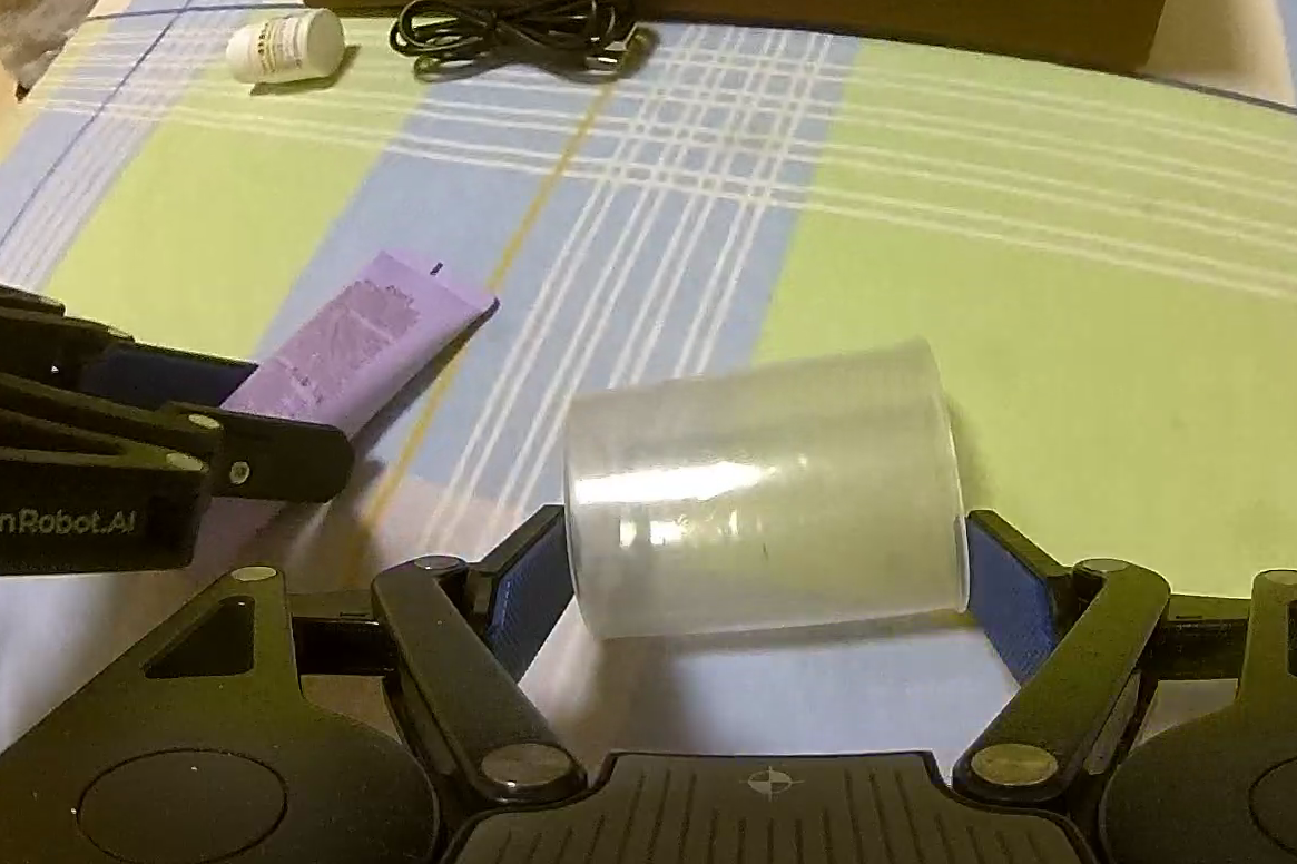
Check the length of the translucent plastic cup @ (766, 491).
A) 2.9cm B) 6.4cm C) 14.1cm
B)
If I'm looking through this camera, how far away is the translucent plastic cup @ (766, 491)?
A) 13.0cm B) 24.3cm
A)
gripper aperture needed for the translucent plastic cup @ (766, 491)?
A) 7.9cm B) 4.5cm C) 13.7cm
B)
